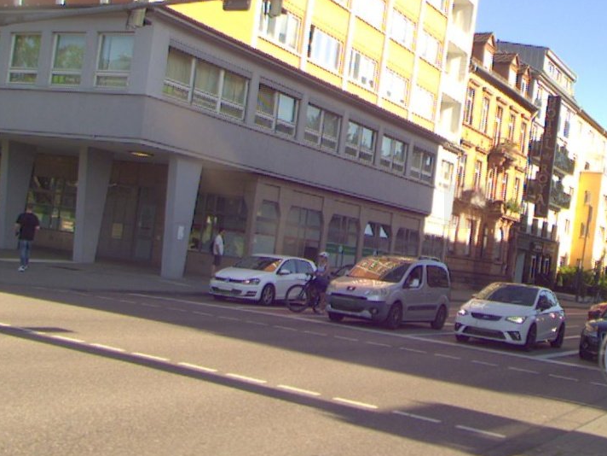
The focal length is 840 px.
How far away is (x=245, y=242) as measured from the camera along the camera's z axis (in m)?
32.5

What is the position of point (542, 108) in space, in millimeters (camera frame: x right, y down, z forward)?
(17945, -8616, 61852)

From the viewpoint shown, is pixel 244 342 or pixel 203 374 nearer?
pixel 203 374

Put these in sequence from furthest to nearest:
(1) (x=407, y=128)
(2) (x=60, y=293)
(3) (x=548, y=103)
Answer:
(3) (x=548, y=103) > (1) (x=407, y=128) > (2) (x=60, y=293)

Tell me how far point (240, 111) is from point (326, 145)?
20.9ft

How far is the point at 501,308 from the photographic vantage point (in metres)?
18.1

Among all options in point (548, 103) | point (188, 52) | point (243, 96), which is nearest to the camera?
point (188, 52)

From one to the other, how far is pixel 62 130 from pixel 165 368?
20.4 m

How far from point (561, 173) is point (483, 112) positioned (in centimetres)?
1789

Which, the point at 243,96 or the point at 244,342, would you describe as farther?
the point at 243,96

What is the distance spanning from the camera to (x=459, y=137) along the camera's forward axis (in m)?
48.6

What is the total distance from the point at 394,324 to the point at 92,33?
14.8 meters

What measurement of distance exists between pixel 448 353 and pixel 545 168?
46378 millimetres

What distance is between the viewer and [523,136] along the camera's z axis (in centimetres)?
5935

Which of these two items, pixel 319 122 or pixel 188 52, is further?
pixel 319 122

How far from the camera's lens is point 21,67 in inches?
1197

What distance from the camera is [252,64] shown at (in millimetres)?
30937

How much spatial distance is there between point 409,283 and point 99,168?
1497 centimetres

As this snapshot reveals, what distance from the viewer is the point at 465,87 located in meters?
48.6

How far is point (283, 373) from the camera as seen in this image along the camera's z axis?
10.2 m

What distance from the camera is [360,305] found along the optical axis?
758 inches

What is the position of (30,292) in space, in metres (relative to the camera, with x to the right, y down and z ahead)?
(-5.84, 1.33, 18.74)

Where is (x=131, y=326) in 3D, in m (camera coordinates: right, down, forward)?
(-2.70, 1.50, 13.65)
